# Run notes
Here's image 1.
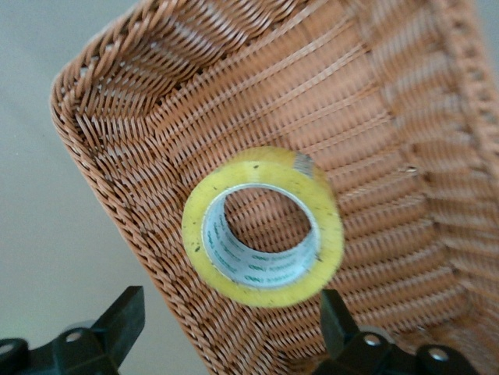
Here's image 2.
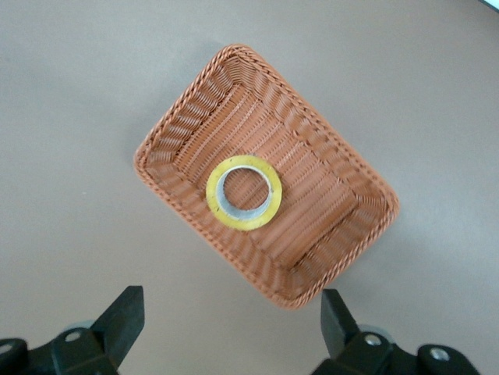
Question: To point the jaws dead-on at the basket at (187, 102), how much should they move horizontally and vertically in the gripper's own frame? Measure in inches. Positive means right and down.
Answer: -3, -6

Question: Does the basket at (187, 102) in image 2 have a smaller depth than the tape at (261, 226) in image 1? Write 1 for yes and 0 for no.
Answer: 0

